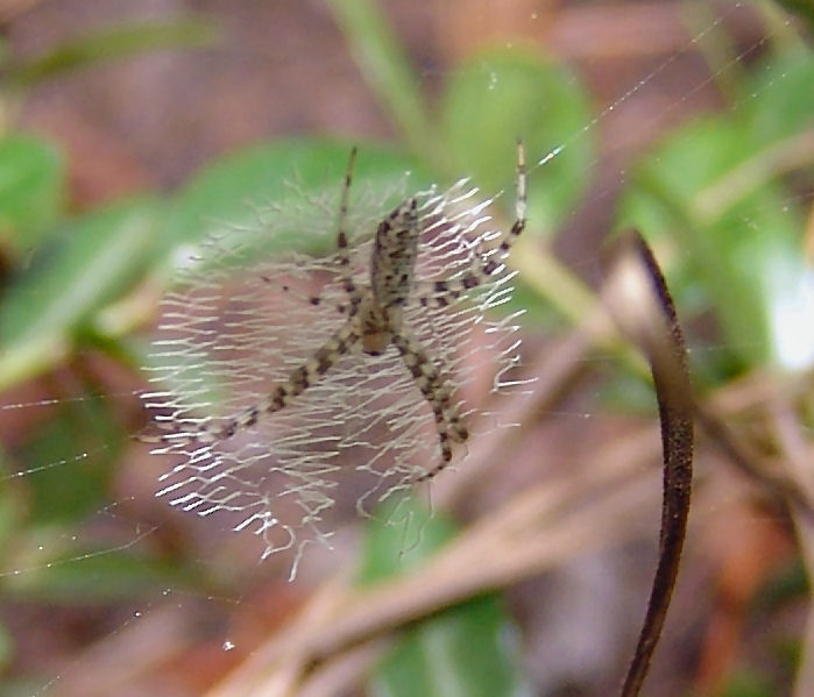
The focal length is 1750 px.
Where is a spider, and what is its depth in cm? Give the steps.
Location: (388, 315)
Edge pixels: (217, 441), (524, 151)
Span in the image = √((524 - 217)² + (441 - 151)²) = 422 px
Physical span ≈ 2.0 cm
Depth = focal length · physical span / span in the image = 1750 · 2.0 / 422 = 8.3 cm
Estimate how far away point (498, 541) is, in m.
0.094
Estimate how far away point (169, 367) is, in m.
0.088
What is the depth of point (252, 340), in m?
0.089
